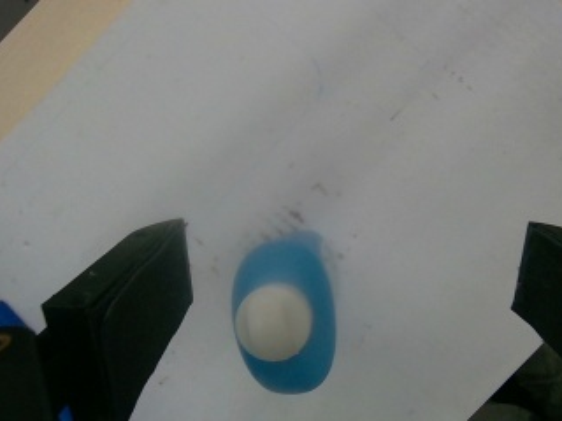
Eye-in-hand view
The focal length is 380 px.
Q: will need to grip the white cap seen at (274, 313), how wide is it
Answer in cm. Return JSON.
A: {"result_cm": 3.2}
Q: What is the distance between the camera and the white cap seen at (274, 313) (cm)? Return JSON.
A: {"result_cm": 15.9}
